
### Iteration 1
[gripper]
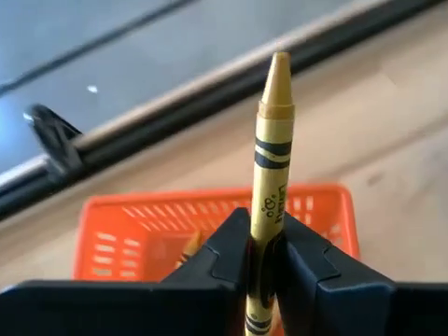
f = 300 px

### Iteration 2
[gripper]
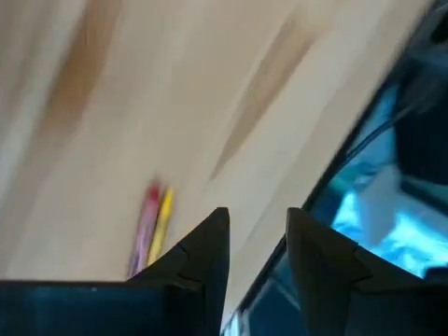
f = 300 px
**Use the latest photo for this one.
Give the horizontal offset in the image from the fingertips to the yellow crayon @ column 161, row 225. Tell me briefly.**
That's 0.055 m to the left.


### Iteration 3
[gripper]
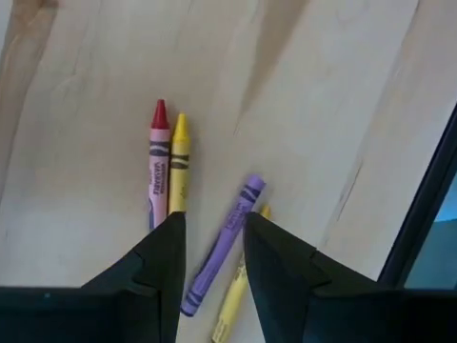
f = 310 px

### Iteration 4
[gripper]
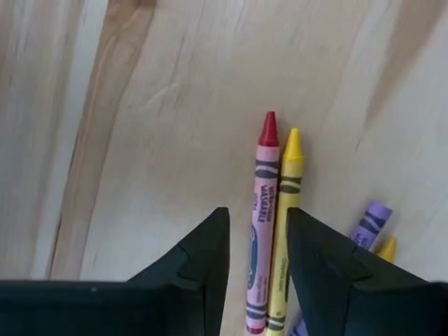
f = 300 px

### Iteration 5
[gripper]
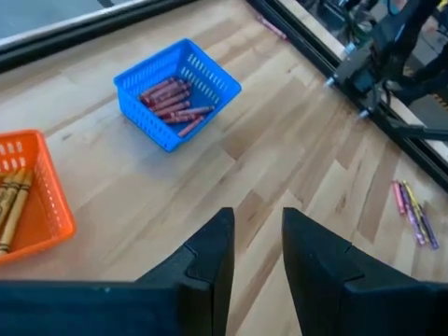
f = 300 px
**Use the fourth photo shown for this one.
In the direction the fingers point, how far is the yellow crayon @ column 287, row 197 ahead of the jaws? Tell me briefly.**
0.007 m or so.

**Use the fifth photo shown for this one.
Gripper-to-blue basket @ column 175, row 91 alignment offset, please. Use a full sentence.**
Move the gripper 0.097 m to the left and 0.011 m up.

